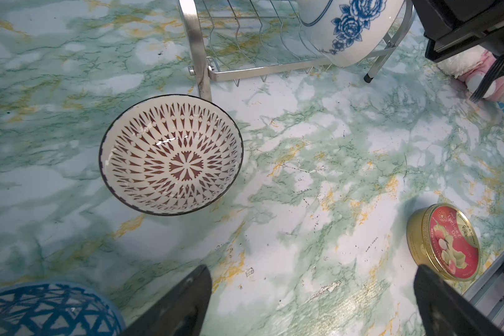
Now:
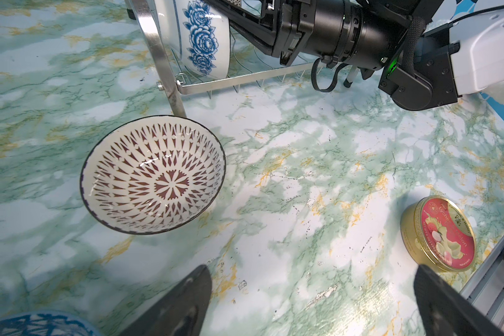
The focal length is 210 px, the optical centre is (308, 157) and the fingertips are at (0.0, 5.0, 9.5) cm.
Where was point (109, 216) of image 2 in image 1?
[126, 193]
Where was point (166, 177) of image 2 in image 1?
[181, 157]
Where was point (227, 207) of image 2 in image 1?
[239, 194]
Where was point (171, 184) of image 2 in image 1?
[186, 165]
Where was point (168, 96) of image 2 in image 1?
[197, 81]
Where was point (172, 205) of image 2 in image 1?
[186, 186]
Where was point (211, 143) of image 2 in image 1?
[229, 128]
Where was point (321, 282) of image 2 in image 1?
[325, 277]
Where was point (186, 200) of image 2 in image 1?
[200, 183]
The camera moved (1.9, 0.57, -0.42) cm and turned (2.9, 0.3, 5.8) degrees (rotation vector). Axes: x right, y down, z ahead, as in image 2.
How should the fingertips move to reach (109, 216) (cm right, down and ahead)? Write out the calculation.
Same point in image 1: (126, 193)
Lens distortion: small
Corrected for the turn = (126, 193) rotated by (-2.9, -0.3, -5.8) degrees = (127, 223)
Shift in x = 127 − 109 = 18 px
Pixels from centre = 127 − 308 = -181 px
Depth = (focal length × move right − pixels from centre × move ahead) / shift = (210 × 1.9 − (-181) × (-0.42)) / 18 = (399 − 76.02) / 18 = 322.98 / 18 = 17.9 cm
Right of the camera ≈ -17.1 cm
Down from the camera ≈ 4.8 cm
From the fingertips = (right, down, depth) − fingertips = (-17.1, 4.8, 17.9) − (0.0, 5.0, 9.5) = (-17.1, -0.2, 8.4) cm
Would the fingertips close on that exact spot? no
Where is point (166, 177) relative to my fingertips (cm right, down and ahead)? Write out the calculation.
Same point in image 1: (181, 157)
Lens distortion: small
Corrected for the turn = (181, 157) rotated by (-2.9, -0.3, -5.8) degrees = (180, 181)
Shift in x = 180 − 166 = 14 px
Pixels from centre = 180 − 308 = -128 px
Depth = (focal length × move right − pixels from centre × move ahead) / shift = (210 × 1.9 − (-128) × (-0.42)) / 14 = (399 − 53.76) / 14 = 345.24 / 14 = 24.7 cm
Right of the camera ≈ -16.9 cm
Down from the camera ≈ 2.2 cm
From the fingertips = (right, down, depth) − fingertips = (-16.9, 2.2, 24.7) − (0.0, 5.0, 9.5) = (-16.9, -2.8, 15.2) cm
Would the fingertips close on that exact spot? no
